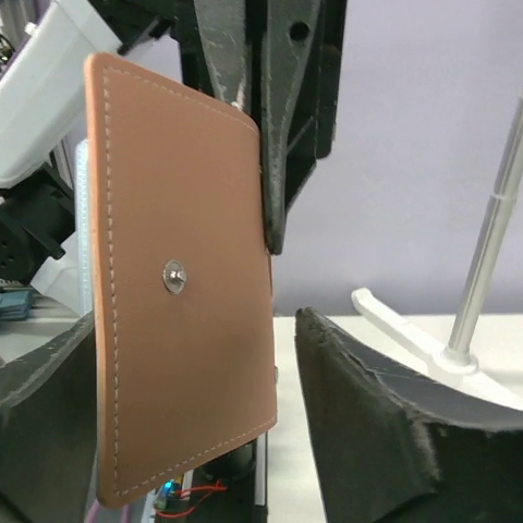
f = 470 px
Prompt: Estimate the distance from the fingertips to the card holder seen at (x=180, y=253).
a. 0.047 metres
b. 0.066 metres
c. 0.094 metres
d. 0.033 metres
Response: d. 0.033 metres

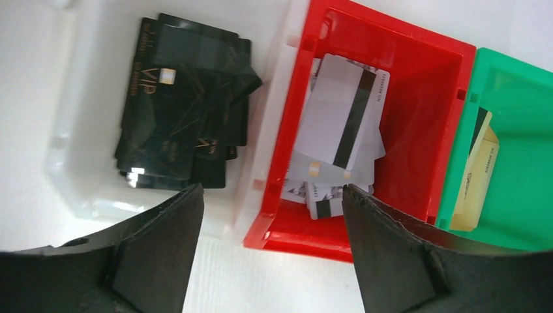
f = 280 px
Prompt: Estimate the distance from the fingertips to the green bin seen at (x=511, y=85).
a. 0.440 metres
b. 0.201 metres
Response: b. 0.201 metres

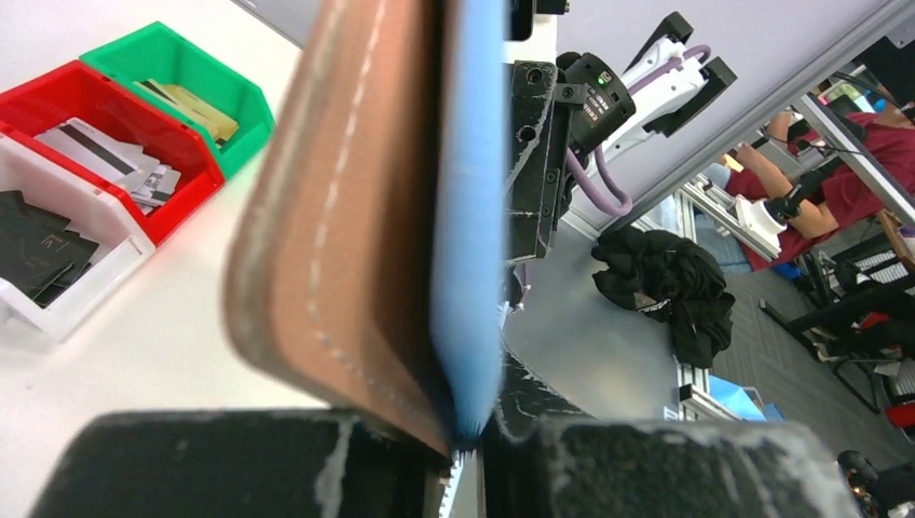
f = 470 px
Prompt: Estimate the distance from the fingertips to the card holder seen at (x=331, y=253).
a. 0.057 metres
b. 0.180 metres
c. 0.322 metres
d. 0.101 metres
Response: d. 0.101 metres

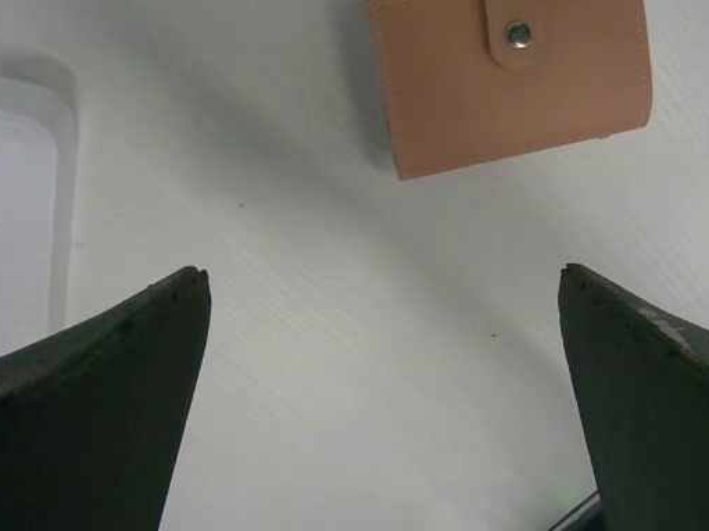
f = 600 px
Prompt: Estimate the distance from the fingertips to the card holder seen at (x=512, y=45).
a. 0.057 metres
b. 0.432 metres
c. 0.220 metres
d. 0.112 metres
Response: d. 0.112 metres

